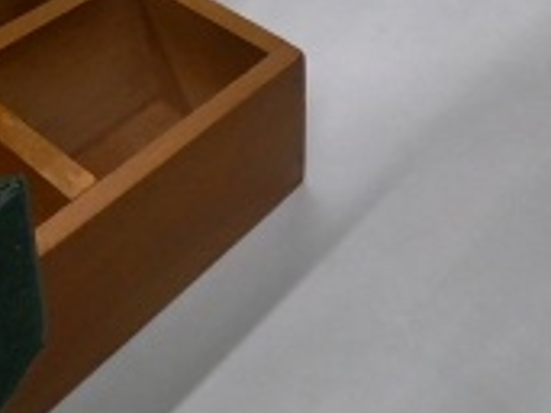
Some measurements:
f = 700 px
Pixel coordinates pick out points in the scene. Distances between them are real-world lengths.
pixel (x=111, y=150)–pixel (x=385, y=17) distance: 5 in
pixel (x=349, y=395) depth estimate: 7 in
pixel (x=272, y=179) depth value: 8 in
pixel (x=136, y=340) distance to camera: 7 in
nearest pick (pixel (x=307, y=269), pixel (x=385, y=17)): pixel (x=307, y=269)
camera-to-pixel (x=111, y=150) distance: 9 in
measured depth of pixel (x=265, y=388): 7 in
